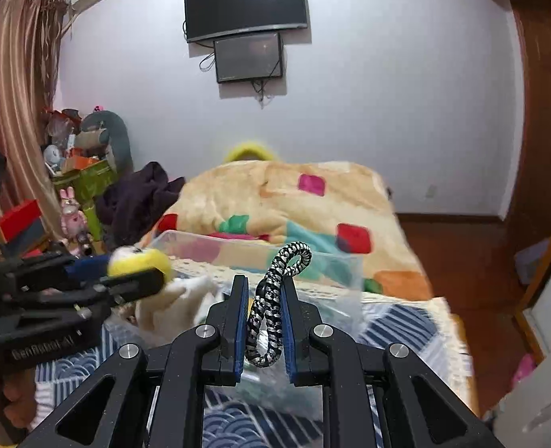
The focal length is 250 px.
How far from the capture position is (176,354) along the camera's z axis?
6.5 centimetres

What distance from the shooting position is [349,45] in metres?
1.134

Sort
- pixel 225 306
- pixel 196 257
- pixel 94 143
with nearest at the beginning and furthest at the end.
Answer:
pixel 225 306, pixel 196 257, pixel 94 143

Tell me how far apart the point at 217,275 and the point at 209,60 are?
4.741ft

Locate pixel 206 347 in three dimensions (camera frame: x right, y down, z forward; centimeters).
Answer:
(-2.2, 4.0, 7.2)

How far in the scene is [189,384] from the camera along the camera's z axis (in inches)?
2.09

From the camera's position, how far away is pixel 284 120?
1416mm

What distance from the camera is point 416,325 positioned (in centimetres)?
23.4

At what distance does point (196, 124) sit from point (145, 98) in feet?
1.448

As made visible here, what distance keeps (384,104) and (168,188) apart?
131.1cm

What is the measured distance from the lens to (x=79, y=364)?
0.186 m

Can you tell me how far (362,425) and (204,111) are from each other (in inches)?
64.59

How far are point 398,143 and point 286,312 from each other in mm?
1624

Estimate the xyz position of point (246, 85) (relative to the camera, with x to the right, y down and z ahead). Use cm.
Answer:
(-16.6, -83.8, 132.0)

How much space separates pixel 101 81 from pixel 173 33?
0.700 m

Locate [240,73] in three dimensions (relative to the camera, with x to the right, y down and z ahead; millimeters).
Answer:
(-190, -866, 1221)

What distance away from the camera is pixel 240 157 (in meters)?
1.523

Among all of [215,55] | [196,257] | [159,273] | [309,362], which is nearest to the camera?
[309,362]

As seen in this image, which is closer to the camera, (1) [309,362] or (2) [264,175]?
(1) [309,362]

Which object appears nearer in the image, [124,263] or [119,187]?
[124,263]

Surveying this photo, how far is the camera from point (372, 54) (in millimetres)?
1143

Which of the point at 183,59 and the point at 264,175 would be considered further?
the point at 183,59

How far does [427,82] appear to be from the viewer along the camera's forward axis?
3.829 feet
